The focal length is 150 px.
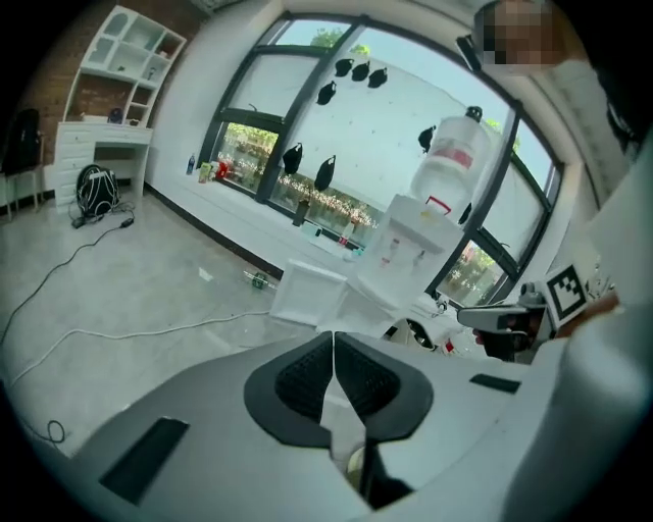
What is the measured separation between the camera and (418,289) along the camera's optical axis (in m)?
0.56

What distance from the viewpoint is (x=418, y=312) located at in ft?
3.25

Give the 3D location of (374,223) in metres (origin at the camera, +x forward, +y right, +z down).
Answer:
(1.202, 0.358, -0.279)

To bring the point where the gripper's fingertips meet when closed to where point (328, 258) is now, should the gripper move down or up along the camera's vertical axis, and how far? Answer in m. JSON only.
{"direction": "up", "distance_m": 0.052}

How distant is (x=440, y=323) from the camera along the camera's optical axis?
0.99 metres

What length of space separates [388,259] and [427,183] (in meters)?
0.36

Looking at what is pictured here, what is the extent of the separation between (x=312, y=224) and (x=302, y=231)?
0.09 m

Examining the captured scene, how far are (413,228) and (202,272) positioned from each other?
1.14 m

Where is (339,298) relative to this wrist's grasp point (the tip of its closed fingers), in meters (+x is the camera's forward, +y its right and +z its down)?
(0.629, 0.035, 0.143)

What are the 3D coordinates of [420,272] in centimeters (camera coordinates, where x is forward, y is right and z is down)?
(56.7, 36.2, 5.8)

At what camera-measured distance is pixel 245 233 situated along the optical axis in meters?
1.03

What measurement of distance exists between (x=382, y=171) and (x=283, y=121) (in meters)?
0.89

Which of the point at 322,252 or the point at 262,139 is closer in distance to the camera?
the point at 322,252

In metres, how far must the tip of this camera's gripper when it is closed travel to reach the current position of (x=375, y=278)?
0.58

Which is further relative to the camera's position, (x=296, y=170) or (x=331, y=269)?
(x=296, y=170)

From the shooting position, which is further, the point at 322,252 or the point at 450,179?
the point at 322,252

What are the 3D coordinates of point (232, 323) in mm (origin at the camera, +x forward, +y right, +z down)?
(639, -475, 317)

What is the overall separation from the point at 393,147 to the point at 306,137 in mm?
687

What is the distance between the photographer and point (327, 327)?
2.609ft

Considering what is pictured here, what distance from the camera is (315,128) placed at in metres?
1.01

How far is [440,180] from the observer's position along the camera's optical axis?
1.604ft

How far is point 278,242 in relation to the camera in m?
1.00

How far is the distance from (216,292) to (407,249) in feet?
3.23

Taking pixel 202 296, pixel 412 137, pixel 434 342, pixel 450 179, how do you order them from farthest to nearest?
pixel 434 342, pixel 412 137, pixel 202 296, pixel 450 179

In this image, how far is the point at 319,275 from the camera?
0.69 meters

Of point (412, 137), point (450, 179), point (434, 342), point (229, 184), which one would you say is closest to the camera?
point (450, 179)

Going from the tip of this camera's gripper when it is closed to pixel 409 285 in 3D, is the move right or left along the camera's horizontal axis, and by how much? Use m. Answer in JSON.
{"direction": "right", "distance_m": 0.319}
